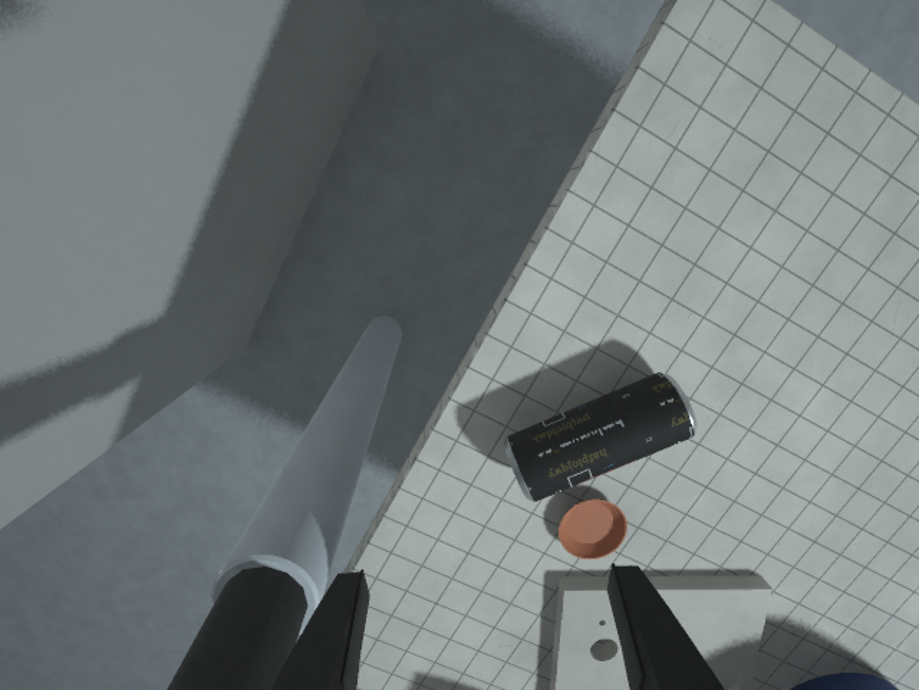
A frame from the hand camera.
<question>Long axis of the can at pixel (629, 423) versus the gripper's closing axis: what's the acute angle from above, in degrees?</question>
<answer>Approximately 21°</answer>
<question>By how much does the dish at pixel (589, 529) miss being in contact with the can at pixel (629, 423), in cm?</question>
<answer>Approximately 3.4 centimeters</answer>
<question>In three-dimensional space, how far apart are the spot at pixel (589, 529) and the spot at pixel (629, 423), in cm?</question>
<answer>Approximately 12.9 centimeters</answer>
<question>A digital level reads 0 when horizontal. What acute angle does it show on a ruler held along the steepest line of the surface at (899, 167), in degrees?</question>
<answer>Approximately 0°</answer>
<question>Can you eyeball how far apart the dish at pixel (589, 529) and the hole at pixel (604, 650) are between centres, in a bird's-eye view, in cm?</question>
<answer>Approximately 12.3 centimeters</answer>
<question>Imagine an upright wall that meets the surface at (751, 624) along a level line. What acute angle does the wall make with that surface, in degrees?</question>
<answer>Approximately 90°</answer>
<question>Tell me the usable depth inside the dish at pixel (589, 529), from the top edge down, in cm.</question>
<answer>Approximately 0.9 centimeters</answer>
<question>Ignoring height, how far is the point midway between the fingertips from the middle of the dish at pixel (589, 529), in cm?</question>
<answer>Approximately 22.0 centimeters</answer>
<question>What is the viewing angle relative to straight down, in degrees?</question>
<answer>Approximately 16°</answer>
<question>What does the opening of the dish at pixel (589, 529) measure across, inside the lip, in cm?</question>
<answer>Approximately 5.5 centimeters</answer>
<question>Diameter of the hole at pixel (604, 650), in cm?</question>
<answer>Approximately 2.5 centimeters</answer>
